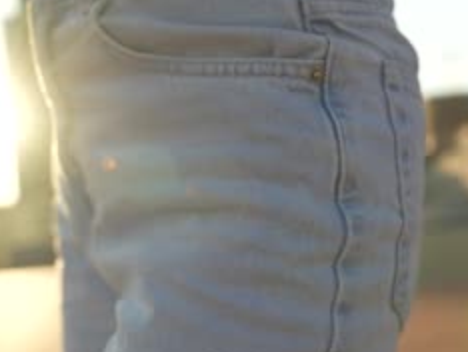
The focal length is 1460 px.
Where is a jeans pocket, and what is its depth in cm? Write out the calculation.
Location: (407, 181)
Endpoints: (401, 63), (403, 329)
Apparent span = √((403 − 401)² + (329 − 63)²) = 266 px
Real span ≈ 15.4 cm
Depth = focal length × real span ÷ apparent span = 1460 × 15.4 ÷ 266 = 84.5 cm
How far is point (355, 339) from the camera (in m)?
0.790
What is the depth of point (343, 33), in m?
0.820
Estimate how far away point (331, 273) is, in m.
0.788
